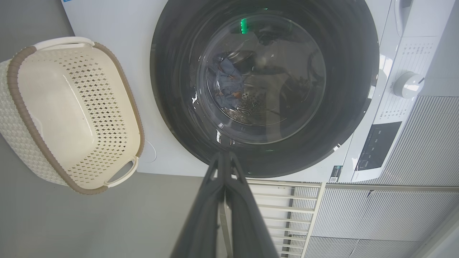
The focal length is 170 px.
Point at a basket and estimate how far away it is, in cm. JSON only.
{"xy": [72, 132], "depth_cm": 41.0}
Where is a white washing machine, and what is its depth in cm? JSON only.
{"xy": [260, 70], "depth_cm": 40.2}
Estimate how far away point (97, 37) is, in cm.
38.6
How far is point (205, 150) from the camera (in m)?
0.444
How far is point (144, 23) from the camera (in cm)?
36.2
